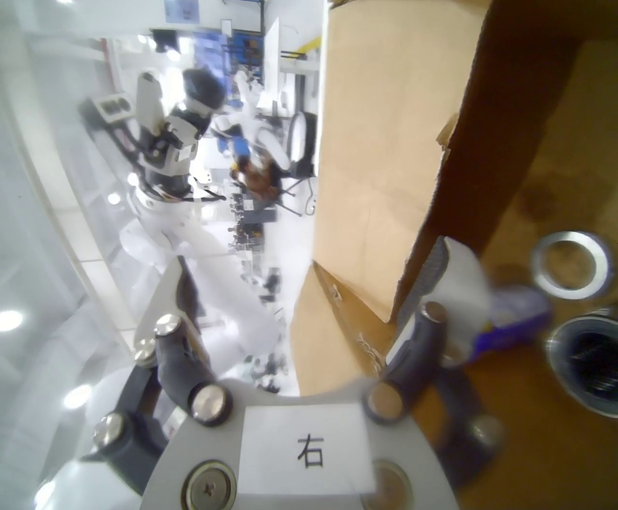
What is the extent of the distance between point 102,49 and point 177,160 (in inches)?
265.88

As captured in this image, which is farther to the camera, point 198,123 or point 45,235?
point 45,235

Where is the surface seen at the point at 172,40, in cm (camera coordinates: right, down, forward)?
(-265.7, -424.9, 445.9)

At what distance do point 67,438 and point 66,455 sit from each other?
0.310 metres

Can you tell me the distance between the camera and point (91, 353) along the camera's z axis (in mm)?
5124

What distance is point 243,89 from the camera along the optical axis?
2.029m

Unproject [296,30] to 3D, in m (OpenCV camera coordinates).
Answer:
(-0.078, -2.930, 2.978)

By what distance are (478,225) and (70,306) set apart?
6.834 metres

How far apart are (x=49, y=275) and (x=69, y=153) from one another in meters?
2.338

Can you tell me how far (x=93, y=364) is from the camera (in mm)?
5150

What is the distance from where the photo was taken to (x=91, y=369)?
200.14 inches

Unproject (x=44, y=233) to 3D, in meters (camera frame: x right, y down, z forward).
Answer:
(-4.824, -0.287, 4.056)

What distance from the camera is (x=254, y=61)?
15.581 ft

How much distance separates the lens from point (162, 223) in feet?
1.093

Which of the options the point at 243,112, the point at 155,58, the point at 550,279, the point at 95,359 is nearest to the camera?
the point at 550,279

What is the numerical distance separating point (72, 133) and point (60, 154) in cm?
54.1

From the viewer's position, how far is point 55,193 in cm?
406.2

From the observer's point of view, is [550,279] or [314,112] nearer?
[550,279]

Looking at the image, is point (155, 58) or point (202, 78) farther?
point (155, 58)

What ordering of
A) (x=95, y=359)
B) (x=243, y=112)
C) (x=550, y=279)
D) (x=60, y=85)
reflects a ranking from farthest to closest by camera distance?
(x=95, y=359) → (x=60, y=85) → (x=243, y=112) → (x=550, y=279)

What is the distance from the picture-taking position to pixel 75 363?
15.234ft

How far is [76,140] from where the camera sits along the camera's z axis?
418.6 cm

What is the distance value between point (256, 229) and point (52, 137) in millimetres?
4001
